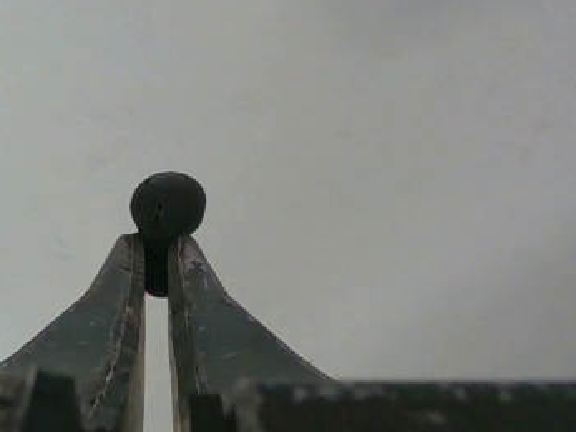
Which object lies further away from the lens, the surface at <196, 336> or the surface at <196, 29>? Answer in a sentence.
Ranking the surface at <196, 336> and the surface at <196, 29> by depth, the farther comes out as the surface at <196, 29>.
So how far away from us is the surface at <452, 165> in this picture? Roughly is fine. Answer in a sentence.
The surface at <452, 165> appears at a camera distance of 49 cm.
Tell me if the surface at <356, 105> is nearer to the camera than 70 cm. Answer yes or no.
yes
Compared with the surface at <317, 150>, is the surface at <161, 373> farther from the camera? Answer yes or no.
no
